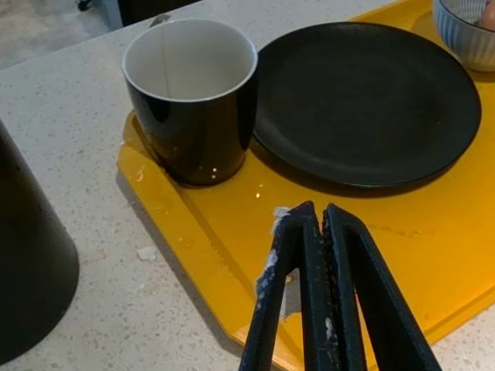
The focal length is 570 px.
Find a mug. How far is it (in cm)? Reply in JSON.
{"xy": [190, 60], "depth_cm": 42.0}
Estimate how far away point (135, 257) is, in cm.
40.8
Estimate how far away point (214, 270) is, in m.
0.368
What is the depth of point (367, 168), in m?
0.445
